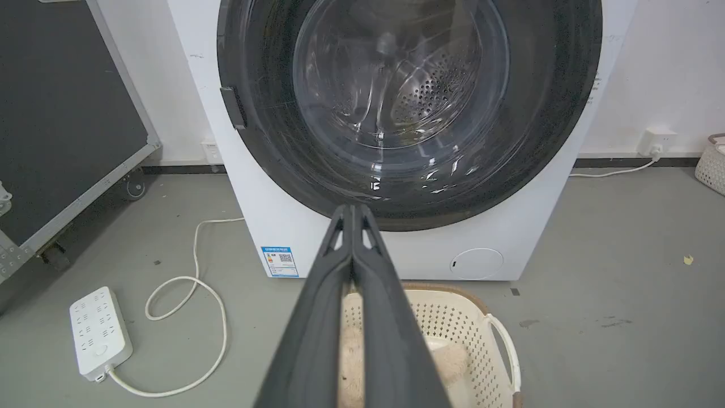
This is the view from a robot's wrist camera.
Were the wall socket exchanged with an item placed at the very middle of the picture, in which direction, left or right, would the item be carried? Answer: right
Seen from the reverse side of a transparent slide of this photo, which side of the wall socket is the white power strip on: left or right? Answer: right
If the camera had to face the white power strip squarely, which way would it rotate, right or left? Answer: left
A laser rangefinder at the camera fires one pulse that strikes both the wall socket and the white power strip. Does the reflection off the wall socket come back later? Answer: yes
